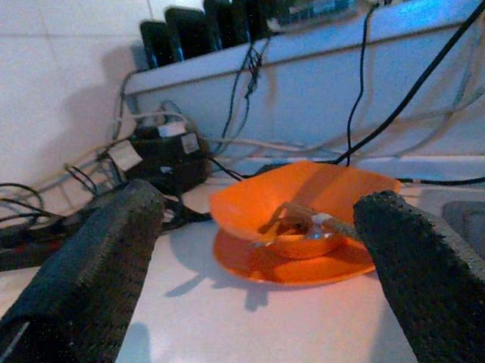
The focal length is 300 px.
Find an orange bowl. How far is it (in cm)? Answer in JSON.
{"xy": [327, 188], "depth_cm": 39.3}
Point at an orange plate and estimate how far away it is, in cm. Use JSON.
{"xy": [253, 264], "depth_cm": 31.4}
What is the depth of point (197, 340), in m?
0.25
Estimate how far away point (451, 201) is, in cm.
37.9
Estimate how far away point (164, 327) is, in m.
0.27
